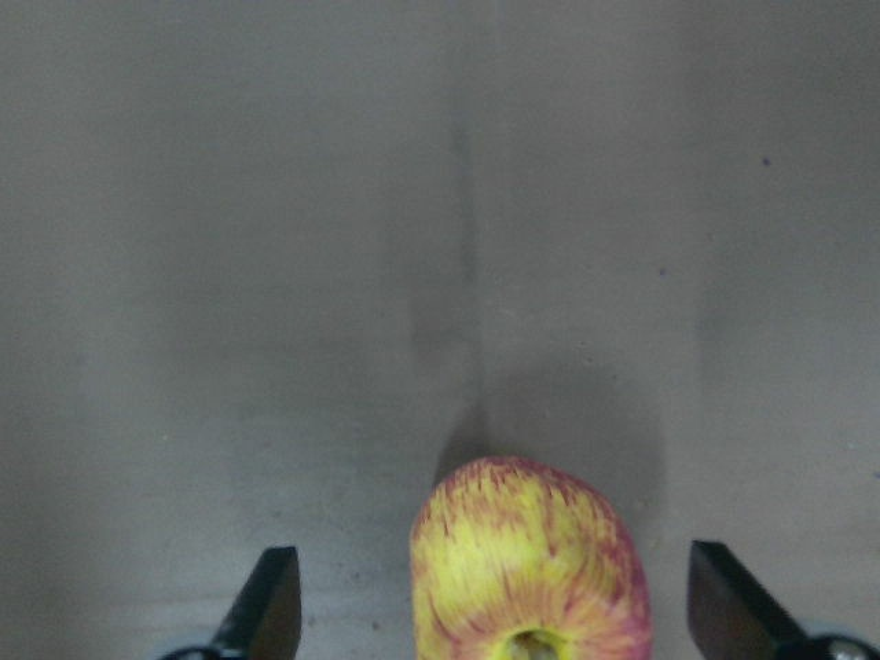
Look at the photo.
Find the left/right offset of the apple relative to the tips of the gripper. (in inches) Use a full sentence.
Taken left-right from the claw, the apple is located 0.3 inches to the right.
